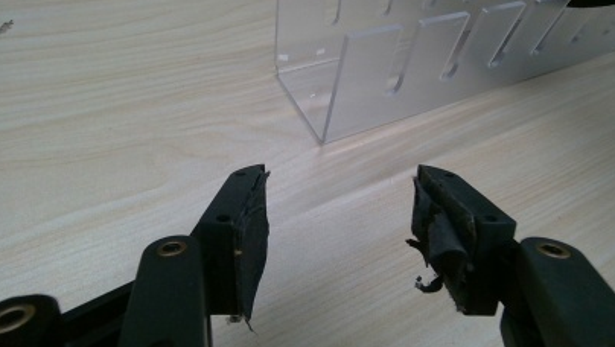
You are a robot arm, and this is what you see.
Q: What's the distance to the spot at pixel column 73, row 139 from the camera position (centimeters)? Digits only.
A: 17.3
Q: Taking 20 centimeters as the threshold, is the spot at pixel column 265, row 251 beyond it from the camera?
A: no
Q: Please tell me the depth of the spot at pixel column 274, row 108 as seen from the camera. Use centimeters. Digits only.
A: 20.0
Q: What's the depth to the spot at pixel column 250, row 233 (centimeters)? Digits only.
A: 8.1
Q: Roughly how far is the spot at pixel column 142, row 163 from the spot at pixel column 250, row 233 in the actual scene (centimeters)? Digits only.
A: 11.3
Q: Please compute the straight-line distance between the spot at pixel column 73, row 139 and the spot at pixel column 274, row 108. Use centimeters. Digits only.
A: 10.7
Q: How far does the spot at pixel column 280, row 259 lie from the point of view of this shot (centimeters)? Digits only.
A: 14.8
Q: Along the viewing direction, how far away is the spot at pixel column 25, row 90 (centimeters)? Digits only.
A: 18.8
